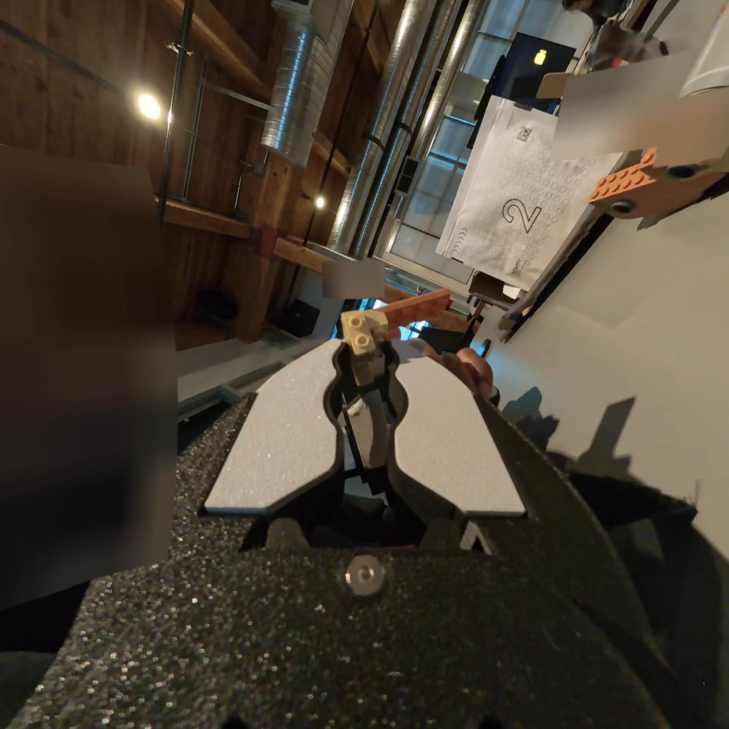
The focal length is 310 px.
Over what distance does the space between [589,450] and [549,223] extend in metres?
0.28

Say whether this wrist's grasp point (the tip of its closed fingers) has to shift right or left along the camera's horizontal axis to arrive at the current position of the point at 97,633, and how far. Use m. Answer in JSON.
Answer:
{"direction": "left", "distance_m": 0.040}

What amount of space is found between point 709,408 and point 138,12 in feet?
10.69

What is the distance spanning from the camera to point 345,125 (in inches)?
172.19

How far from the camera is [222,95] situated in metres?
2.68

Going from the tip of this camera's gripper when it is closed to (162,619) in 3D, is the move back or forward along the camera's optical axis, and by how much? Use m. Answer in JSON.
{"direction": "back", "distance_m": 0.099}

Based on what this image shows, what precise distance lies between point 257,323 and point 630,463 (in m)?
4.03

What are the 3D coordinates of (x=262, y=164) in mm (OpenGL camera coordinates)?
(-1058, 2071, -3174)

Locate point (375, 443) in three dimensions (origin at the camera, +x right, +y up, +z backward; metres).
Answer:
(0.005, -0.039, -0.149)

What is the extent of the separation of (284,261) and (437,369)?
463.4cm

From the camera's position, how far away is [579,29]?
4435 mm

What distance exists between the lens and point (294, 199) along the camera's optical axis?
11.109 feet

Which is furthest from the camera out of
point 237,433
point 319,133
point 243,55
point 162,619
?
point 319,133

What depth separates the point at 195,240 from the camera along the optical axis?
304.4cm

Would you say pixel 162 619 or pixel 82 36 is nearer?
pixel 162 619

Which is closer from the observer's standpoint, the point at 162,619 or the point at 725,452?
the point at 162,619

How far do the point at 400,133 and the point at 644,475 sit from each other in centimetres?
603.1

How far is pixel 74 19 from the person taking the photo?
5.549ft

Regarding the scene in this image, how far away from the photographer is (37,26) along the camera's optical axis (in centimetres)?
158.2

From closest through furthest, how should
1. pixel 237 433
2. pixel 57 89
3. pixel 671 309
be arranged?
pixel 237 433, pixel 671 309, pixel 57 89

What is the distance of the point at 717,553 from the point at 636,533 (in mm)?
26

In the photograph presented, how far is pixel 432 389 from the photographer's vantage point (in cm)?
9.7

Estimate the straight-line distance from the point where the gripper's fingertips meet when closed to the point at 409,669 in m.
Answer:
0.12

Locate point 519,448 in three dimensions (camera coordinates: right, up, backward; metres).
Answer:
(0.039, -0.021, -0.077)

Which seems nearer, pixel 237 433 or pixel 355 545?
pixel 237 433

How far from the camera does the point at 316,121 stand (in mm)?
2619

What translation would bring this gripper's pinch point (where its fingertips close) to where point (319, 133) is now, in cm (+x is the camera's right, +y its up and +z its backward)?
(-52.6, 270.8, -345.9)
